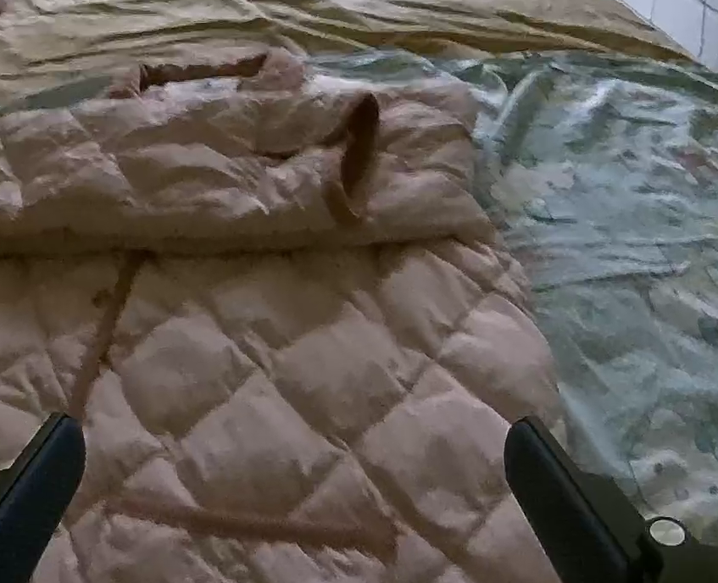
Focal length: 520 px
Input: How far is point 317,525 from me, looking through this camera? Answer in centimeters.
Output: 21.6
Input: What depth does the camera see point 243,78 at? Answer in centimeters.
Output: 54.0
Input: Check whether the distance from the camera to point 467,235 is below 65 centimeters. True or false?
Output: True
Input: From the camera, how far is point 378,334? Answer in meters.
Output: 0.290
